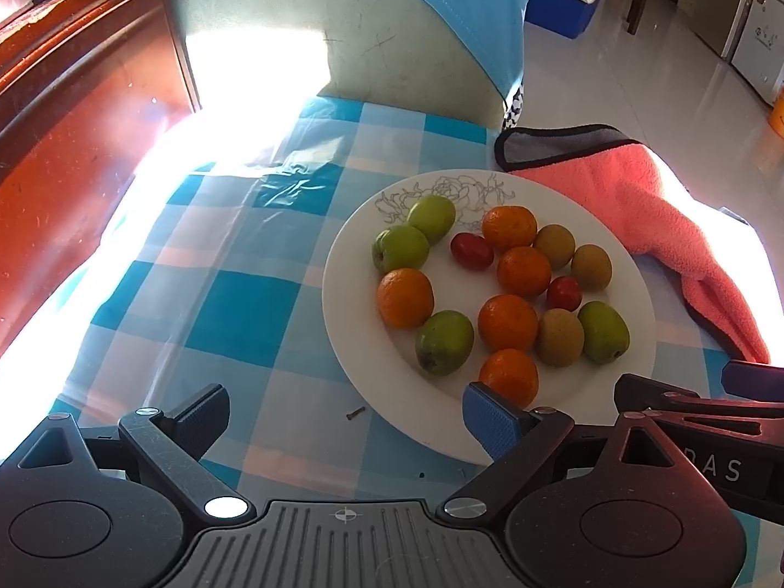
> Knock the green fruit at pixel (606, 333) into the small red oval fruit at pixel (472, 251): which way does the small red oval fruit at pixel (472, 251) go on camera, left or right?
left
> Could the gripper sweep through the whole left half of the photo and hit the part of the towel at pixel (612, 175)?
no
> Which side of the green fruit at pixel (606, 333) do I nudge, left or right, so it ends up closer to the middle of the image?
right
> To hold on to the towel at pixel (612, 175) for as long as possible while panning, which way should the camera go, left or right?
right
